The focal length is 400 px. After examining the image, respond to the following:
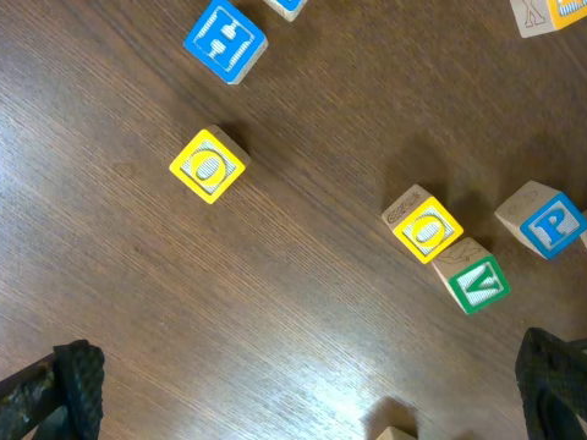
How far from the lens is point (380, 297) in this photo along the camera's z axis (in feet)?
0.889

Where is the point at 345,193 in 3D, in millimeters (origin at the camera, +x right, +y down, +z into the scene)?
(33, -16, 249)

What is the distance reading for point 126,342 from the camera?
0.283 metres

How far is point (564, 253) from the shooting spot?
0.261 metres

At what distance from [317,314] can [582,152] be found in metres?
0.197

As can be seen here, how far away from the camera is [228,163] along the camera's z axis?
8.38 inches

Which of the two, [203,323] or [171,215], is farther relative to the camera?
[203,323]

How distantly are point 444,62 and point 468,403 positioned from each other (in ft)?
0.807

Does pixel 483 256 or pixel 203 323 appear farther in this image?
pixel 203 323

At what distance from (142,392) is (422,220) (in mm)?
238

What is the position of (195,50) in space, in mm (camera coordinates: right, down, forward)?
(-48, -83, 196)

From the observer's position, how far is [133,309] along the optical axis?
0.275 metres

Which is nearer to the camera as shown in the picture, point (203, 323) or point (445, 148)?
point (445, 148)

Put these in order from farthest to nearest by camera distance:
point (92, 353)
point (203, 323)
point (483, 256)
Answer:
point (203, 323), point (483, 256), point (92, 353)

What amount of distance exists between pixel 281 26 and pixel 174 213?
0.129m

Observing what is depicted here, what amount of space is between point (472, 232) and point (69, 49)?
267 millimetres

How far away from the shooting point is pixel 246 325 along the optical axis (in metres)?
0.278

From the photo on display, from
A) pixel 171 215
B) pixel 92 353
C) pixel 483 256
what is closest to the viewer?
pixel 92 353

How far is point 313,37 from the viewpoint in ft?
0.725

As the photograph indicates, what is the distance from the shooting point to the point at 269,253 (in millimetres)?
261

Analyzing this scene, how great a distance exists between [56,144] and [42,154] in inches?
0.46

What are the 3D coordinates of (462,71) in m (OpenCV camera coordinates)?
(0.097, -0.085, 0.226)

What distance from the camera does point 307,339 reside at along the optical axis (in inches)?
11.08
